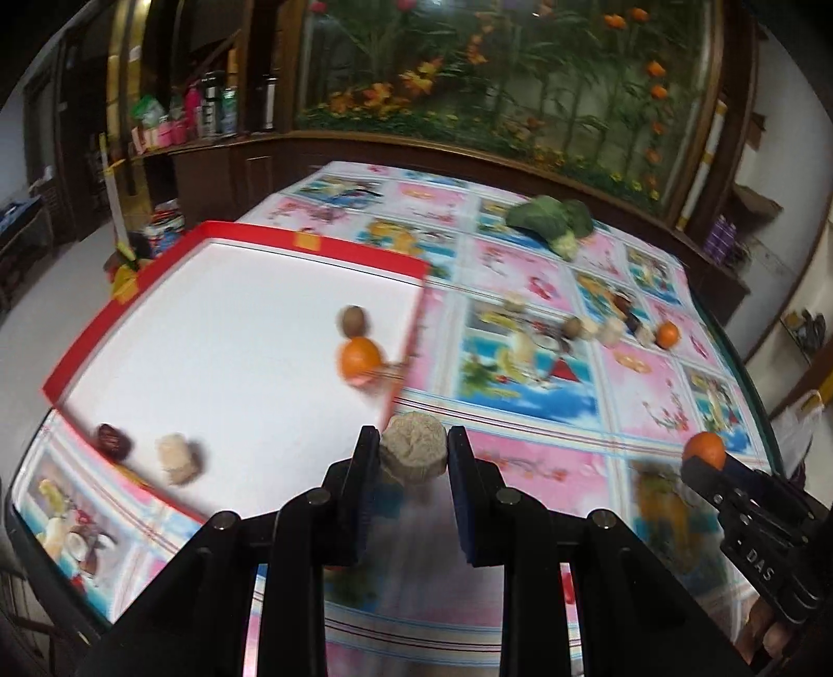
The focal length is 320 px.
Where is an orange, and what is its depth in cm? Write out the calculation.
Position in the image: (360, 355)
Edges: (339, 369), (377, 345)
Apparent size = √((377 − 339)² + (369 − 345)²) = 45 px
Real size ≈ 2.8 cm
Depth = focal length × real size ÷ apparent size = 320 × 2.8 ÷ 45 = 19.9 cm
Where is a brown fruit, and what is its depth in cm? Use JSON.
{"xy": [354, 321], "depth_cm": 23.0}
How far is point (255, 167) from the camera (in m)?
1.120
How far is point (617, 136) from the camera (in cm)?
91.6
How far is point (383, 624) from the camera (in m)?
0.115
